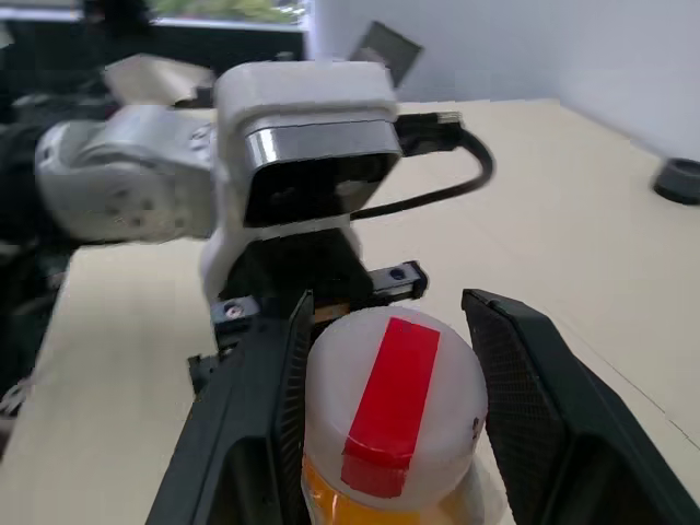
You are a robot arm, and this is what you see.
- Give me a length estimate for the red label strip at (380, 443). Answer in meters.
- Around 0.034 m long.
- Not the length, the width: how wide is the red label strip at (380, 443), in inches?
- Maybe 0.4 in.
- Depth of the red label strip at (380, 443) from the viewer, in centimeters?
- 7.5 cm or so.
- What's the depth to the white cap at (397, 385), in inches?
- Somewhere near 3.3 in.
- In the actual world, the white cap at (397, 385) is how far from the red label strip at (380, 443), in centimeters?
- They're about 1.2 cm apart.
